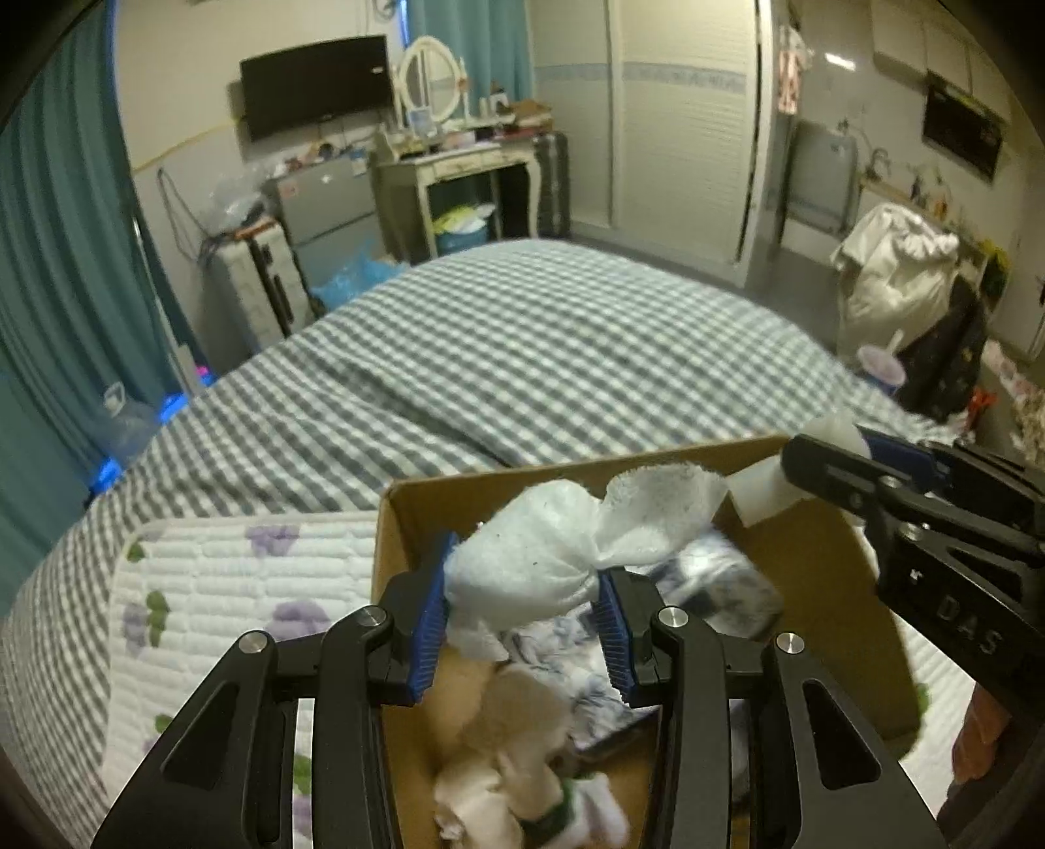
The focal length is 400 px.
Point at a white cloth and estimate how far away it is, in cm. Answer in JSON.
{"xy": [531, 564], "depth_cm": 8.8}
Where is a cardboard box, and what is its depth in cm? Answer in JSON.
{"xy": [807, 549], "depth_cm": 17.2}
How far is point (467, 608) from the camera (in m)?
0.093
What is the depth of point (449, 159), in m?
1.458
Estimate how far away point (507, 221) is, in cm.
214.3
